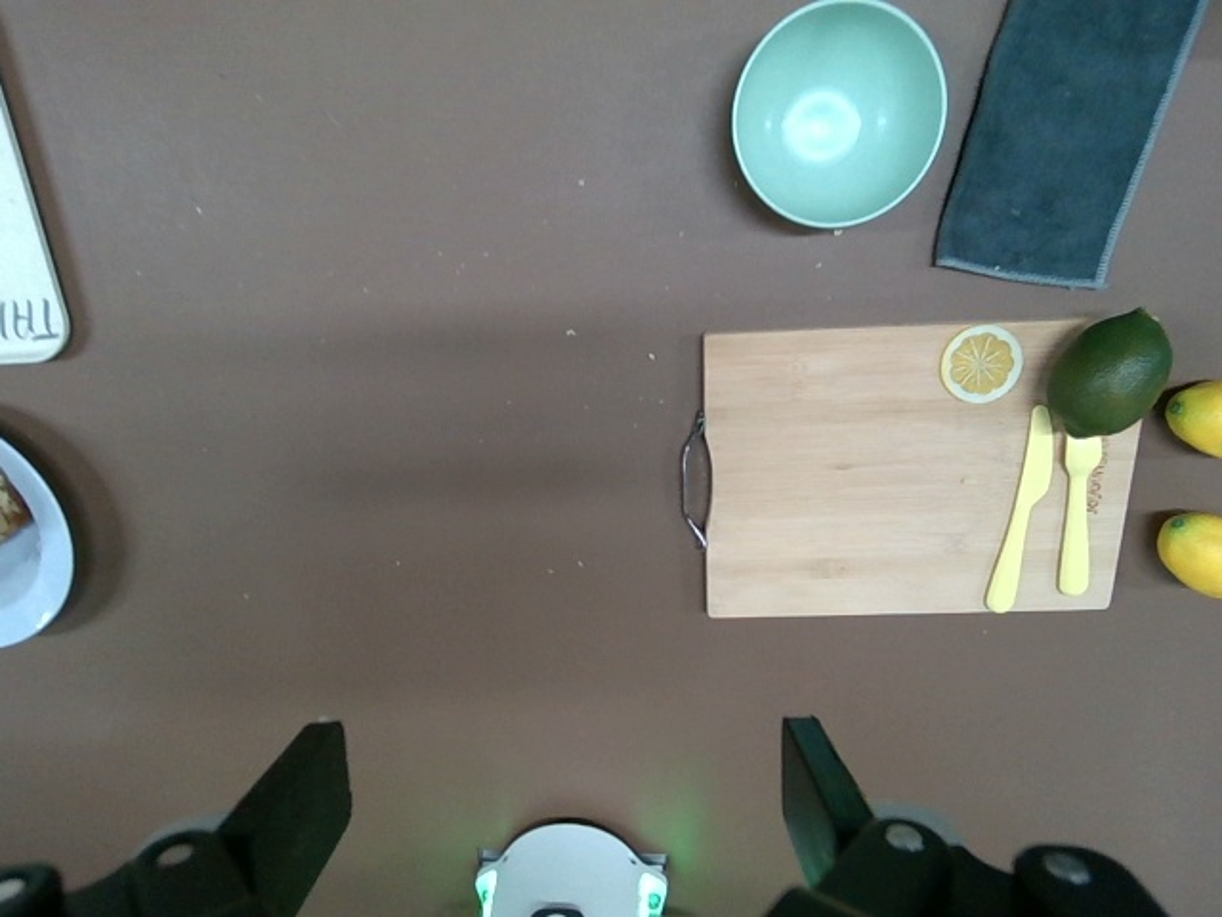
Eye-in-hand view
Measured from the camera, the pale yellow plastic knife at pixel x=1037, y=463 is 56 centimeters away.
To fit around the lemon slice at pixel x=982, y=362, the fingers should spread 6 centimeters.
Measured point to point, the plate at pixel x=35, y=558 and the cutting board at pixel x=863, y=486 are 69 centimeters apart.
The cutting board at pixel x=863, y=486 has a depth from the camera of 58 centimeters.
